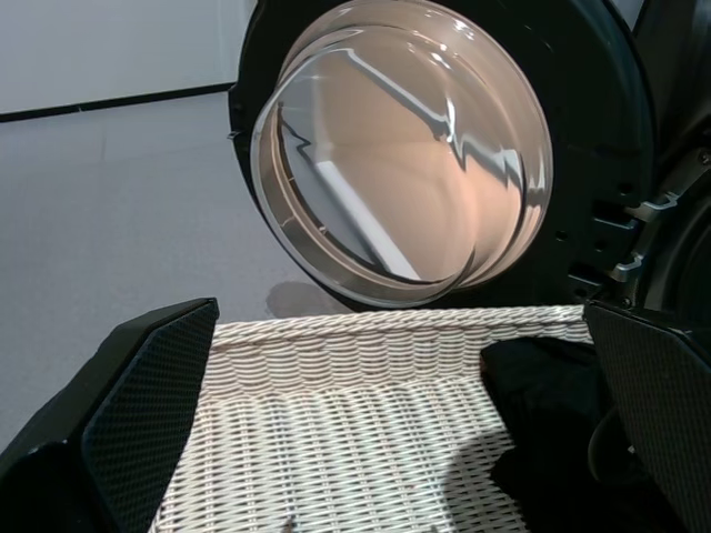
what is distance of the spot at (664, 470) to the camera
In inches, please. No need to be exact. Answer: 3 in
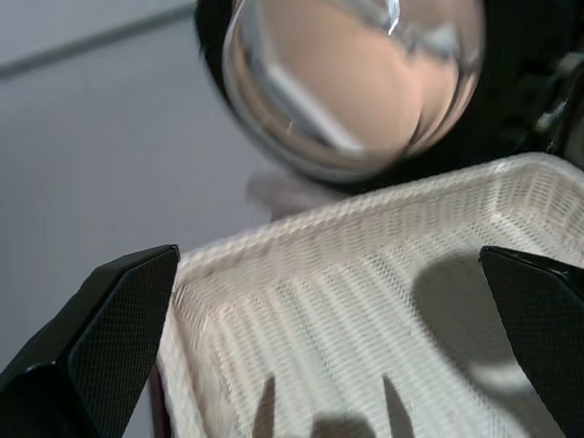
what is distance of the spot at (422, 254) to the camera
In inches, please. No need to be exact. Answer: 14 in
